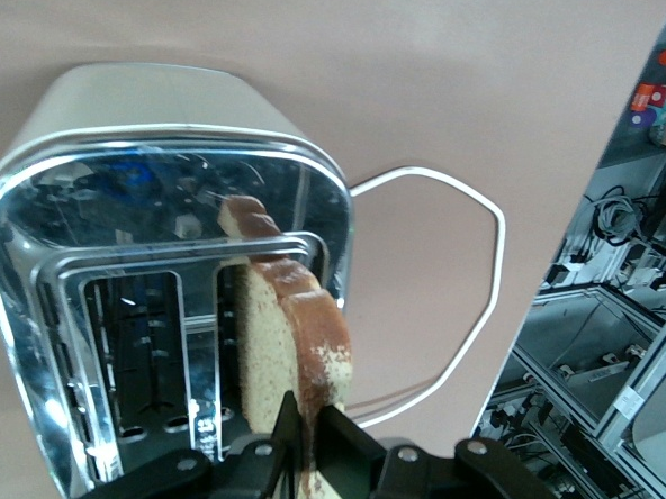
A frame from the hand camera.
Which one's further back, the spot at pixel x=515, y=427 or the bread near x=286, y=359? the spot at pixel x=515, y=427
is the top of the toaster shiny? yes, it's a reflective metal surface.
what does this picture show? a black gripper holding a slice of bread at the slot of a shiny toaster on a light tabletop.
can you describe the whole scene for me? a shiny toaster with a pale body sits on a light, pinkish-beige surface, with a white cord looping out to its right. a black gripper reaches in from the bottom and a slice of bread is at the toaster's right slot. off the edge of the surface on the right there's a metal frame, some cables and a few colorful items.
